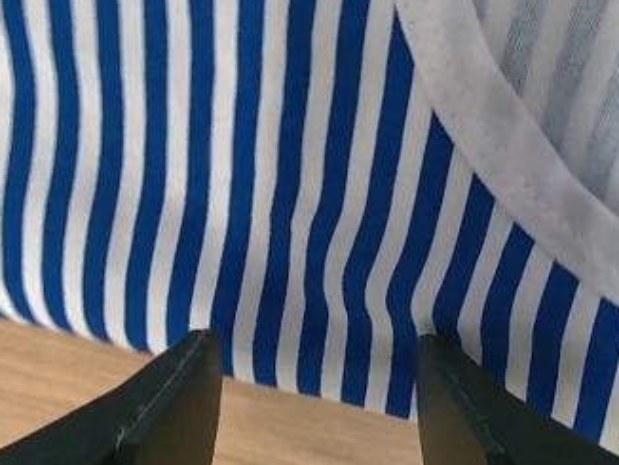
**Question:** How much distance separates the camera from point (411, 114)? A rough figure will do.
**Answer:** 0.14 m

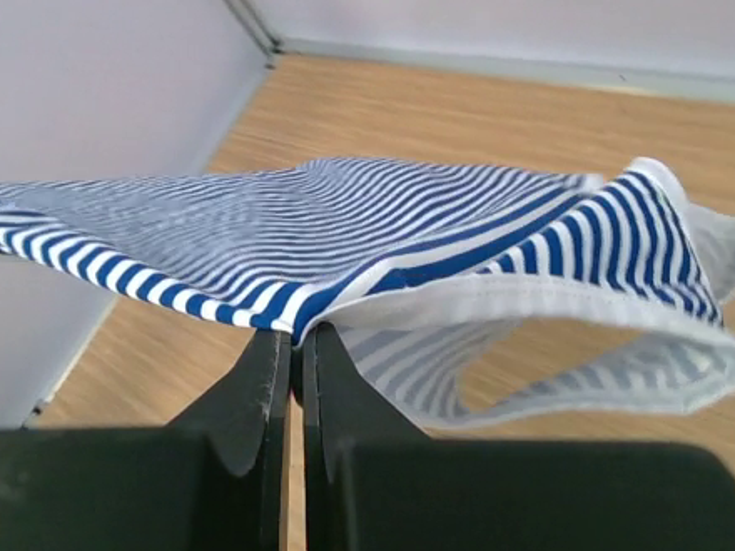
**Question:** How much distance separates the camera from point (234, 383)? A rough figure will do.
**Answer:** 0.10 m

